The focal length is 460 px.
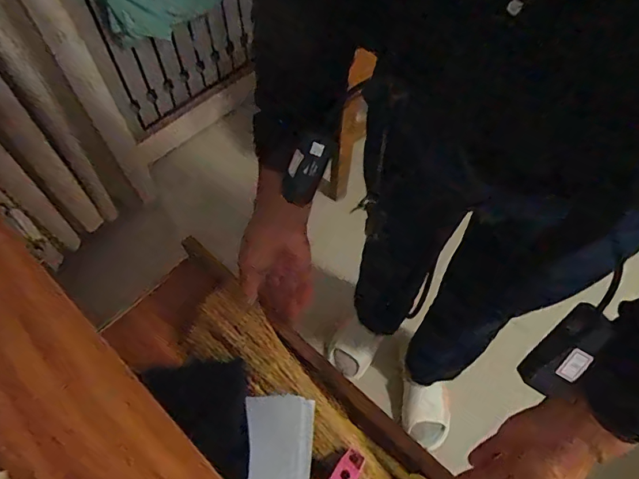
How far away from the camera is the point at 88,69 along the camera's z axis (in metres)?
1.085

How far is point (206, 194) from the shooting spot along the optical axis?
153.5 centimetres

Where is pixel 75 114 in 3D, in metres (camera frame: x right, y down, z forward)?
(-0.577, -0.297, 1.088)

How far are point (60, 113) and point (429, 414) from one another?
1.083 m

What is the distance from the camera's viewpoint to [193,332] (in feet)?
1.783

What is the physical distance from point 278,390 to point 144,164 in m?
1.019

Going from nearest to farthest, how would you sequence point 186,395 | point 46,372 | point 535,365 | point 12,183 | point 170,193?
point 535,365 < point 46,372 < point 186,395 < point 12,183 < point 170,193

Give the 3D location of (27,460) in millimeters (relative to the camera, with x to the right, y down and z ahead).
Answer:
(-242, 184, 384)

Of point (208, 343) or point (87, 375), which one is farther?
point (208, 343)

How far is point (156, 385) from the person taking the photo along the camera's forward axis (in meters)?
0.525

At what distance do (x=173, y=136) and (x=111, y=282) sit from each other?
0.465 m

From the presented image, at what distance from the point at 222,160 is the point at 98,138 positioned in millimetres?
448

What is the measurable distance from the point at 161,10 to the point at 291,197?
3.269 feet

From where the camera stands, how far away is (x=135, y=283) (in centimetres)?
136.0

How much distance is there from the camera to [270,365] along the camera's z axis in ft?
1.650

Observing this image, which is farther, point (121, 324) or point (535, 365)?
point (121, 324)

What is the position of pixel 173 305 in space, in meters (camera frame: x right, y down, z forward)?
(-0.190, 0.087, 0.600)

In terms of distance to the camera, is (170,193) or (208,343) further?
(170,193)

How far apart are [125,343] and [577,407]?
47.9 centimetres

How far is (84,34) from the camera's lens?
1.051 m

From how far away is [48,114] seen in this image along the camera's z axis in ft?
3.376

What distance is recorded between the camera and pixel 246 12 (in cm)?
140.9

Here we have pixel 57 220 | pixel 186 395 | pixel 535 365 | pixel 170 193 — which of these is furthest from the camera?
pixel 170 193
